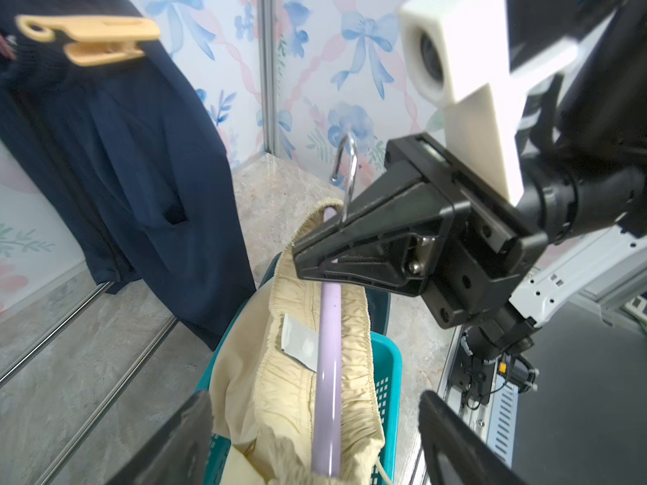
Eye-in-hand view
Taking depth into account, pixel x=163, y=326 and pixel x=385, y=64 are 71 cm apart.
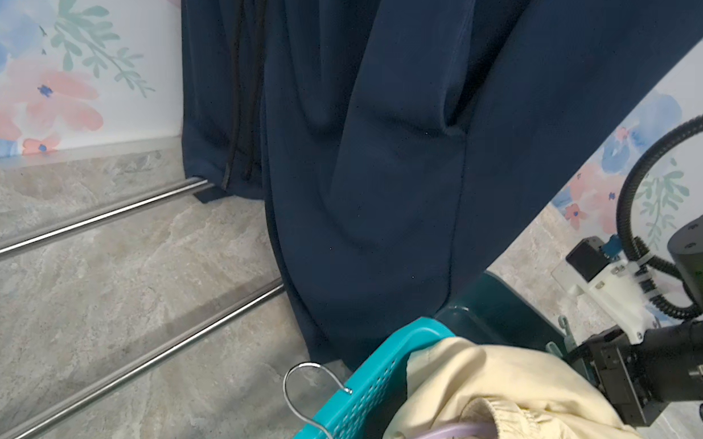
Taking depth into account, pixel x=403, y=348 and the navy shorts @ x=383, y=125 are 18 cm apart.
